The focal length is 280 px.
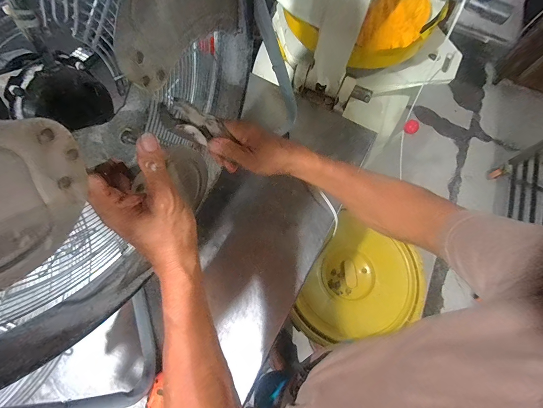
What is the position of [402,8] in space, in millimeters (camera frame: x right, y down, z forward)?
(277, -410, 604)

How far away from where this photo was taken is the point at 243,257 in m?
0.57

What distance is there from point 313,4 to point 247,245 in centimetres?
51.3

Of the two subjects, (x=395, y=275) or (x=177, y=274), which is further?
(x=395, y=275)

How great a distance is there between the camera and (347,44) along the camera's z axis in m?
0.57

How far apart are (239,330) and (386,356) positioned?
0.28m

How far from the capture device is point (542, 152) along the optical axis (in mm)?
1449

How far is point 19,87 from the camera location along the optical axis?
0.23m

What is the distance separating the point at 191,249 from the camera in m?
0.27

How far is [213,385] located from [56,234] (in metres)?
0.20

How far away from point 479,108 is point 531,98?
0.49 metres

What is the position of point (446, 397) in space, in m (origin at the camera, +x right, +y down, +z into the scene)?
(0.138, 0.152, 0.219)

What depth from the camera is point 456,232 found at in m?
0.32

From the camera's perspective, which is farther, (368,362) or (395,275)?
(395,275)

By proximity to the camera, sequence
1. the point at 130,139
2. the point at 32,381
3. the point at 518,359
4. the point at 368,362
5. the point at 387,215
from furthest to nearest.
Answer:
the point at 32,381 > the point at 387,215 > the point at 368,362 > the point at 130,139 > the point at 518,359

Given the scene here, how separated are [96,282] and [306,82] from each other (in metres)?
0.60

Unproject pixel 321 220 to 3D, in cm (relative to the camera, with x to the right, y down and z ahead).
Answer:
(10.7, 3.6, 59.7)

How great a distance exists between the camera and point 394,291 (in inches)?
33.83

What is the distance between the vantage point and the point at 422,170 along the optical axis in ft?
5.43

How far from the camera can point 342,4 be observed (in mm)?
522

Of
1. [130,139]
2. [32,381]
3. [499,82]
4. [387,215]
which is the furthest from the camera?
[499,82]

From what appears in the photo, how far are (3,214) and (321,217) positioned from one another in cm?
50.4

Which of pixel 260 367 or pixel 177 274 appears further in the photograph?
pixel 260 367
